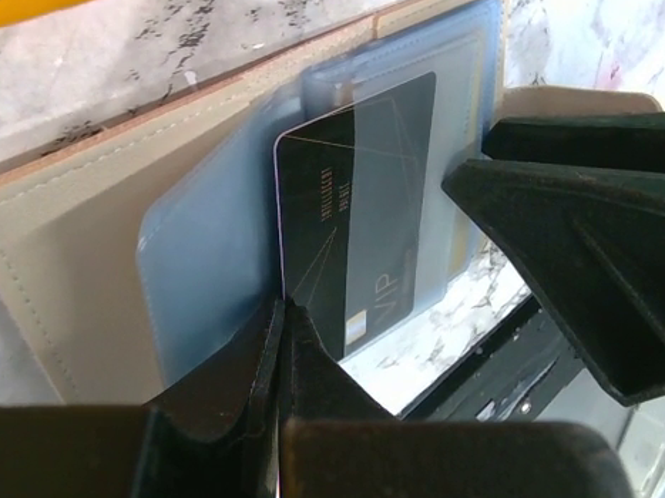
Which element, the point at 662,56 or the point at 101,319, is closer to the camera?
the point at 101,319

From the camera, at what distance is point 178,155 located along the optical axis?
0.369 feet

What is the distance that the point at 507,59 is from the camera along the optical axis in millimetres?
190

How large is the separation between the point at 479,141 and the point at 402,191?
1.50 inches

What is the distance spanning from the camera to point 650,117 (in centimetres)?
16.1

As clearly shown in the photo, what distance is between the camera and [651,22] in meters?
0.26

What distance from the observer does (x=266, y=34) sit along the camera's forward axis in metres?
0.12

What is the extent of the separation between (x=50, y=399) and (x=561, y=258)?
0.14 m

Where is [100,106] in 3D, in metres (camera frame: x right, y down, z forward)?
(-0.043, -0.026, 0.100)

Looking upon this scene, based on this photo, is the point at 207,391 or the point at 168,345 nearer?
the point at 207,391

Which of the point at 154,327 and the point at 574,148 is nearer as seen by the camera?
the point at 154,327

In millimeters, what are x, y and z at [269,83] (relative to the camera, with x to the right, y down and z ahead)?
(-14, -36, 122)

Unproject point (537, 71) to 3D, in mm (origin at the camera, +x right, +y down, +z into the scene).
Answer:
(75, -65, 208)

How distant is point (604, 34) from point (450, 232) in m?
0.12

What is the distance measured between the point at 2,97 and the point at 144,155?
2.7cm

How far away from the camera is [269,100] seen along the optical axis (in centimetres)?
12.3

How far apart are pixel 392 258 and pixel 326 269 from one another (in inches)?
1.13

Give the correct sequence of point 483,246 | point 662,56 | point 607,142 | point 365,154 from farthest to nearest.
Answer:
point 662,56
point 483,246
point 607,142
point 365,154

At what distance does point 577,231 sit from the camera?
0.499ft

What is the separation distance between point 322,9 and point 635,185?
85mm

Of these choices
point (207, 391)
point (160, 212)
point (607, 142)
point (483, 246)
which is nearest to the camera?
point (207, 391)

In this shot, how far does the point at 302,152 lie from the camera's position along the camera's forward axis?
0.409ft

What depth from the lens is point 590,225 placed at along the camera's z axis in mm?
149
